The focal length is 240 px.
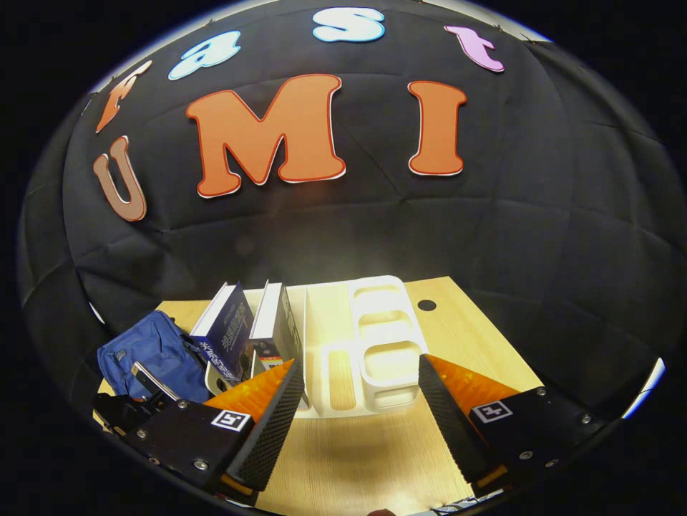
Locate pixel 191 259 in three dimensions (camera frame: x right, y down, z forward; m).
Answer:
(-0.462, 0.003, 0.589)

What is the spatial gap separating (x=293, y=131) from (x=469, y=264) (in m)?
0.694

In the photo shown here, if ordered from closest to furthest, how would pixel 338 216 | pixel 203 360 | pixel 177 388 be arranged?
pixel 177 388 < pixel 203 360 < pixel 338 216

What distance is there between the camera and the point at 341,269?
66.9 cm

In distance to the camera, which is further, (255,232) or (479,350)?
(255,232)

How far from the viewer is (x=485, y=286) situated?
74.4 cm

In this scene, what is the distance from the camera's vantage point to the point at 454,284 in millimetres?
680

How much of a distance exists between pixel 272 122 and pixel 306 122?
76mm

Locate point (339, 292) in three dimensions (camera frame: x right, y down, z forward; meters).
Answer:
(-0.008, 0.076, 0.449)

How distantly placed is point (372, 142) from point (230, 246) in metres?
0.478

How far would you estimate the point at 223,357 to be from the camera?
0.846ft

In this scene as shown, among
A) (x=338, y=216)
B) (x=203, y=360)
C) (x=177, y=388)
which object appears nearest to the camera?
(x=177, y=388)

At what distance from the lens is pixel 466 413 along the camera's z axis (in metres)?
0.065

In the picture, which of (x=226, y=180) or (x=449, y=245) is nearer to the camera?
(x=226, y=180)

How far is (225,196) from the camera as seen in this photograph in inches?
19.74

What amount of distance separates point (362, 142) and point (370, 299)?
38.2cm

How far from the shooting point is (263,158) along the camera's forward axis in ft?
1.491

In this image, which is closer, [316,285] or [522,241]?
[316,285]

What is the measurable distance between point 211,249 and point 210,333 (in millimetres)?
426

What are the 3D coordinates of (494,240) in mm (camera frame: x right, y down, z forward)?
(496, -69, 642)

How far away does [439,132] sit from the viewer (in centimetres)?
44.7

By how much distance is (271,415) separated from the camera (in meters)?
0.077

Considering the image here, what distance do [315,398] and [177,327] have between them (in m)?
0.375
